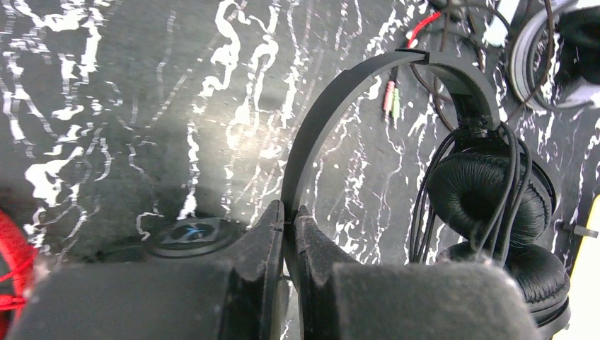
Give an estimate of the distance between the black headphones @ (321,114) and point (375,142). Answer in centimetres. 25.5cm
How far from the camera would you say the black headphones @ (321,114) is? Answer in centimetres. 13.2cm
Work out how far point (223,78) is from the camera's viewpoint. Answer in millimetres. 310mm
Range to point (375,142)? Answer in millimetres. 372mm
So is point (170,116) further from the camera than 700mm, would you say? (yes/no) No
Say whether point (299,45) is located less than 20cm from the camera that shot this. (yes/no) No
